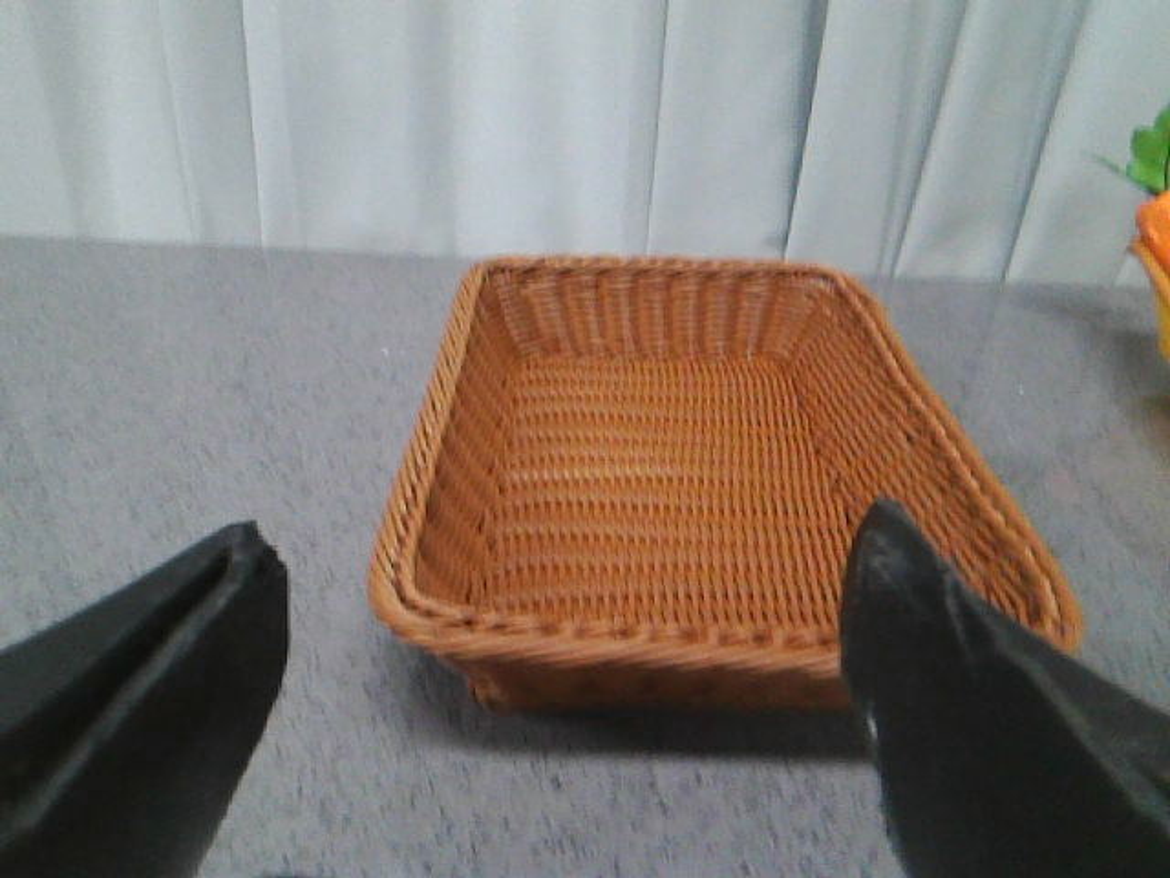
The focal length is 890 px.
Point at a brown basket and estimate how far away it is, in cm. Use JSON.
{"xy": [702, 485], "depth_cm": 45.3}
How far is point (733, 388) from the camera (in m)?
0.544
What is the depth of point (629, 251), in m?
0.745
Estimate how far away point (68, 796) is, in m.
0.065
